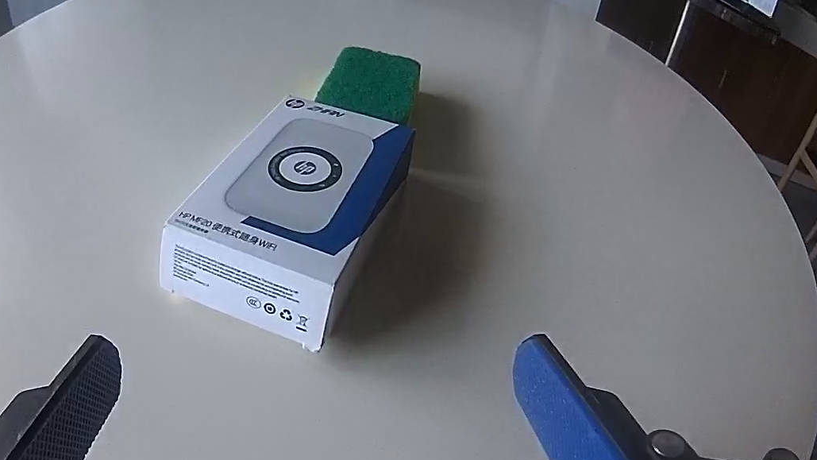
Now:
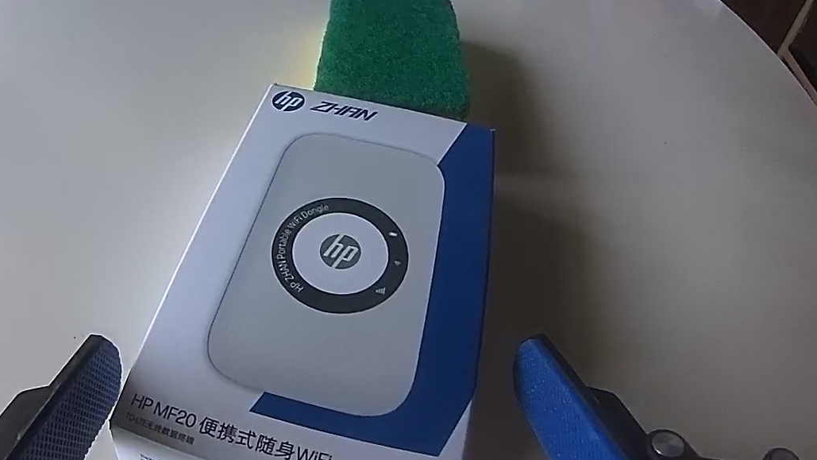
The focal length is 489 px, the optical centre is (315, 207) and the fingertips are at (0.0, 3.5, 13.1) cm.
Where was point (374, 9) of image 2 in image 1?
[364, 64]
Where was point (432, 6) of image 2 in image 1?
[404, 66]
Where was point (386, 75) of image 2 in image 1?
[358, 99]
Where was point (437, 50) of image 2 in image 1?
[396, 89]
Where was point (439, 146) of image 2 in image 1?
[377, 132]
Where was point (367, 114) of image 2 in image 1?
[339, 114]
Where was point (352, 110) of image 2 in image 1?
[331, 111]
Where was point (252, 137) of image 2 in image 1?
[270, 117]
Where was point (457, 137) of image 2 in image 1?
[390, 129]
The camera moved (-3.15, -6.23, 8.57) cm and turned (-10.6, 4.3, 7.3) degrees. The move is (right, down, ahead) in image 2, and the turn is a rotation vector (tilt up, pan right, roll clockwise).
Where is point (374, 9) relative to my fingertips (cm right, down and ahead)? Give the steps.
In image 1: (364, 64)
Lens distortion: small
Without the rotation = (364, 64) rotated by (10.6, -4.3, -7.3) degrees = (304, -43)
Parallax in x = 304 - 374 = -70 px
Pixels from centre = 304 - 315 = -11 px
Depth = (focal length * move right - pixels from centre * move ahead) / parallax = (489 * (-3.15) - (-11) * 8.57) / (-70) = (-1540.35 - (-94.27)) / (-70) = -1446.08 / (-70) = 20.7 cm
Right of the camera ≈ 2.6 cm
Down from the camera ≈ -9.0 cm
Offset = (right, down, depth) - fingertips = (2.6, -9.0, 20.7) - (0.0, 3.5, 13.1) = (2.6, -12.5, 7.6) cm
Is that point where the fingertips would close? no
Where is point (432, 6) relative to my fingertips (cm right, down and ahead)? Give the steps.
In image 1: (404, 66)
Lens distortion: significant, but it mostly cancels in the depth
Without the rotation = (404, 66) rotated by (10.6, -4.3, -7.3) degrees = (346, -45)
Parallax in x = 346 - 432 = -86 px
Pixels from centre = 346 - 315 = 31 px
Depth = (focal length * move right - pixels from centre * move ahead) / parallax = (489 * (-3.15) - 31 * 8.57) / (-86) = (-1540.35 - 265.67) / (-86) = -1806.02 / (-86) = 21.0 cm
Right of the camera ≈ 5.4 cm
Down from the camera ≈ -9.4 cm
Offset = (right, down, depth) - fingertips = (5.4, -9.4, 21.0) - (0.0, 3.5, 13.1) = (5.4, -12.9, 7.9) cm
Is that point where the fingertips would close? no
